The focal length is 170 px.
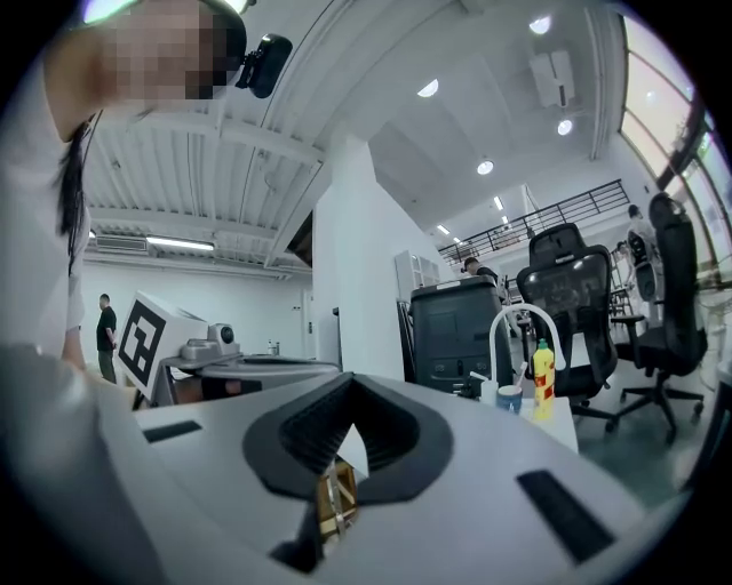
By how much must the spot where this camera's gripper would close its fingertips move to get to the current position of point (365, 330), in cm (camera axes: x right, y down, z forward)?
(3.0, 11.6, 64.4)

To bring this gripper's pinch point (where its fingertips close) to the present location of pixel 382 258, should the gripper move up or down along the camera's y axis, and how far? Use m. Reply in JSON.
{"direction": "up", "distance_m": 0.237}

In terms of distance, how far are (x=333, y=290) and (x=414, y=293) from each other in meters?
0.832

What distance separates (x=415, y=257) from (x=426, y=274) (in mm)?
294

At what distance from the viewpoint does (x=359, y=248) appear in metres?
0.842

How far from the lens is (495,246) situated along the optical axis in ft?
13.946

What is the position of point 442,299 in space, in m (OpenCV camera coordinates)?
(0.463, 0.042, 0.922)

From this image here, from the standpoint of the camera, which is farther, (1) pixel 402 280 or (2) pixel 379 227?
(1) pixel 402 280

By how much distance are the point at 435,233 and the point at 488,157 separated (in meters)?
3.003

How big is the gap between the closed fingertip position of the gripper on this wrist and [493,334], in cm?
52.6

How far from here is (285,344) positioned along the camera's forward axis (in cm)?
338.1

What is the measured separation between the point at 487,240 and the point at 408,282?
4.278 metres

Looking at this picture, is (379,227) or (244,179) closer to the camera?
(379,227)

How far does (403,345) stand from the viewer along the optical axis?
1265 millimetres

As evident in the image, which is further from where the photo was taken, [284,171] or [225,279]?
[225,279]

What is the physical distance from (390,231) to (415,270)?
73.8 cm

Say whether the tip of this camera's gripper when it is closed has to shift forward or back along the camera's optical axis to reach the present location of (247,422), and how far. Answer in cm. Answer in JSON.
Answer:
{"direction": "back", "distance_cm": 5.7}

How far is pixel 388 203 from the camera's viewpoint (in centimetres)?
272.3

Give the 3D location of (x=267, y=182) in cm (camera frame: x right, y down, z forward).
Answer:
(-107.1, -127.5, 165.7)

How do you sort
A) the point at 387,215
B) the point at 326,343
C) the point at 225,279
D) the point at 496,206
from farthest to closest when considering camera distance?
the point at 496,206 > the point at 225,279 > the point at 387,215 > the point at 326,343

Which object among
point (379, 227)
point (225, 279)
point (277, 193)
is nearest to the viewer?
point (379, 227)

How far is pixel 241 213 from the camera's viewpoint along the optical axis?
2058 millimetres

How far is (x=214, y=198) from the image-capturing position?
1.599m

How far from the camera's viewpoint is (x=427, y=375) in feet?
2.969

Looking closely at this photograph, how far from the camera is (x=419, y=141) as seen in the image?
3.108 meters

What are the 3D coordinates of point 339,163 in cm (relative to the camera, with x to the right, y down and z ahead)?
(-14.9, -92.0, 106.5)

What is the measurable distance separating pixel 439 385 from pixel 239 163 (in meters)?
2.582
